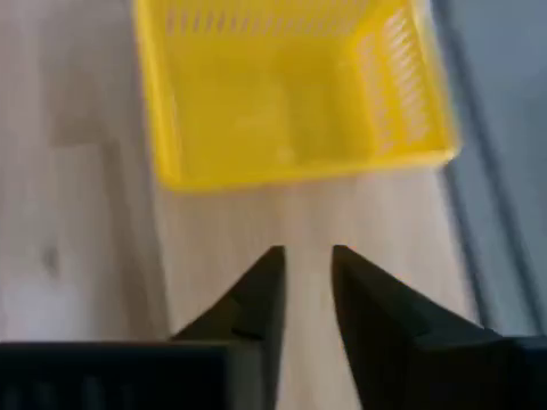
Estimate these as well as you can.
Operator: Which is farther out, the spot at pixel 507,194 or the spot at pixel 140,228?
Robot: the spot at pixel 507,194
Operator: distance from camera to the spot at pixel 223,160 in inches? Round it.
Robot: ~9 inches
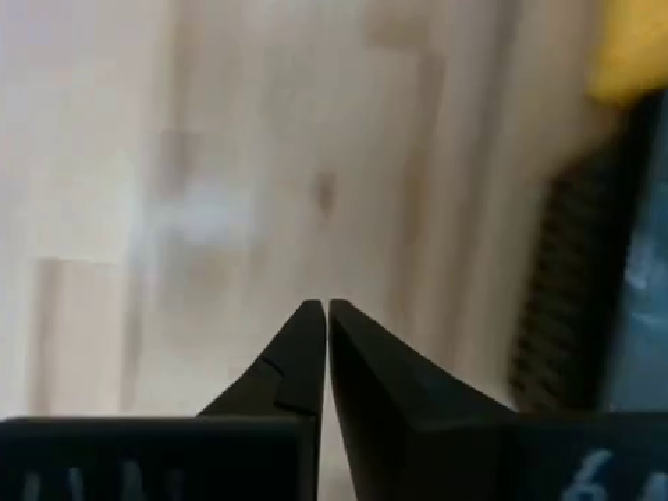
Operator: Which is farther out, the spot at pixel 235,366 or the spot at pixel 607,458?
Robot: the spot at pixel 235,366
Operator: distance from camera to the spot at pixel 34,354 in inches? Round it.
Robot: ~8 inches
